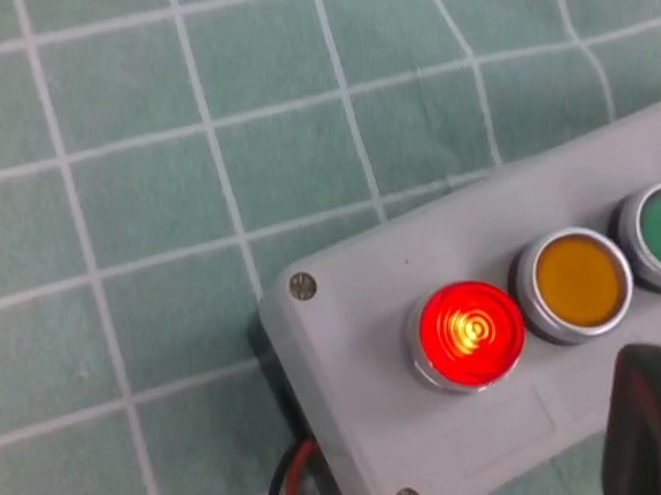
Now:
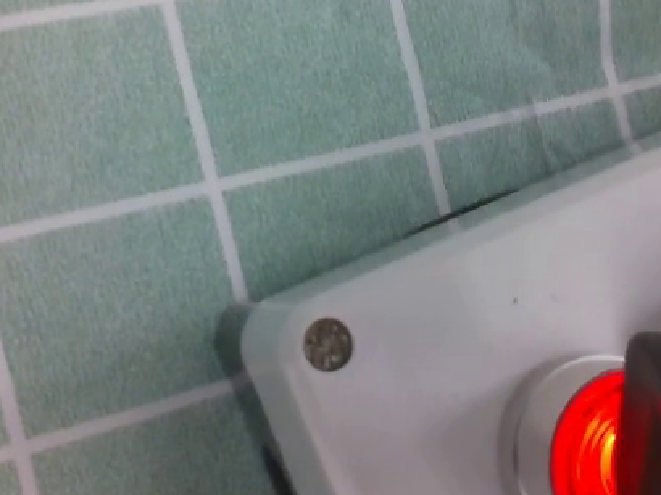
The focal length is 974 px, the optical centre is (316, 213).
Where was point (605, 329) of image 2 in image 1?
[459, 274]
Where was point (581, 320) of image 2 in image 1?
[441, 269]
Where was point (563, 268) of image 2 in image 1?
[430, 242]
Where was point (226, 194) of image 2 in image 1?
[250, 242]
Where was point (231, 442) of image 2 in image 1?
[260, 397]
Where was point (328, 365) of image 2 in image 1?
[303, 297]
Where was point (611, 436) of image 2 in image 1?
[446, 311]
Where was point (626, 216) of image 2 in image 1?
[464, 214]
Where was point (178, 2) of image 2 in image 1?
[216, 129]
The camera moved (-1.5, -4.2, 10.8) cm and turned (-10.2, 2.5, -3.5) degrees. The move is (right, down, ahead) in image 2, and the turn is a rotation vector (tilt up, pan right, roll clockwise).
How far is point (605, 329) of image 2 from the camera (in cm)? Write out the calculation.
In image 1: (459, 274)
Lens distortion: small
Corrected for the turn = (459, 274) rotated by (10.2, -2.5, 3.5) degrees = (418, 108)
Parallax in y = 108 - 329 = -221 px
Pixels from centre = 108 - 213 = -105 px
Depth = (focal length × move down - pixels from centre × move ahead) / parallax = (974 × (-4.2) - (-105) × 10.8) / (-221) = (-4090.8 - (-1134)) / (-221) = -2956.8 / (-221) = 13.4 cm
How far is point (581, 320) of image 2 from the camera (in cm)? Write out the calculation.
In image 1: (441, 269)
Lens distortion: small
Corrected for the turn = (441, 269) rotated by (10.2, -2.5, 3.5) degrees = (400, 101)
Parallax in y = 101 - 320 = -219 px
Pixels from centre = 101 - 213 = -112 px
Depth = (focal length × move down - pixels from centre × move ahead) / parallax = (974 × (-4.2) - (-112) × 10.8) / (-219) = (-4090.8 - (-1209.6)) / (-219) = -2881.2 / (-219) = 13.2 cm
